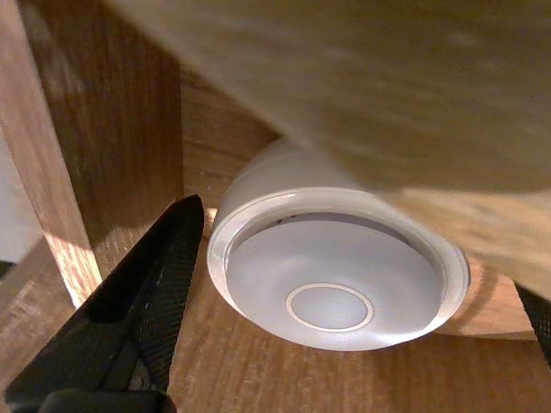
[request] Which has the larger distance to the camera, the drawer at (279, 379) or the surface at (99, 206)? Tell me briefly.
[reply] The drawer at (279, 379) is further.
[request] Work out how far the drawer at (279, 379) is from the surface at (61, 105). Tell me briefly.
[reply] 5.7 inches or so.
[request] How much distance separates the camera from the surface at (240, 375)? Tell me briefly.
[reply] The depth is 6.5 inches.
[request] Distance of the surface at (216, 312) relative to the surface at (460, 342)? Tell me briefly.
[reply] 5.5 inches
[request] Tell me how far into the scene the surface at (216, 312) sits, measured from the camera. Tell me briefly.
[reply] Roughly 6.9 inches from the viewpoint.
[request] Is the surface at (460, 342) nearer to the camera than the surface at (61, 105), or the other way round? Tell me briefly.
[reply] Should be the surface at (61, 105).
